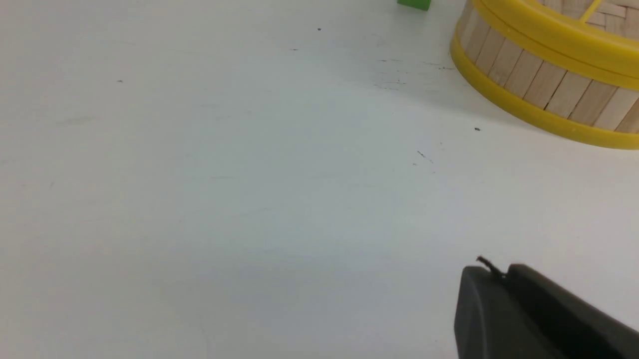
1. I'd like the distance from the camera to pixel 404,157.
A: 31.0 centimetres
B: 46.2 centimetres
A
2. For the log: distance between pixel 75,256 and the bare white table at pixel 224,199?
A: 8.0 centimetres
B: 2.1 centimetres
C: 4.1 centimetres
A
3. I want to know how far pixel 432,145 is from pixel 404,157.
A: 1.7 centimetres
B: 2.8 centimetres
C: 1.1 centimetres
B
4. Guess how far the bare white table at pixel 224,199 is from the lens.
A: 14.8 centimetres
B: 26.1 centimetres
B
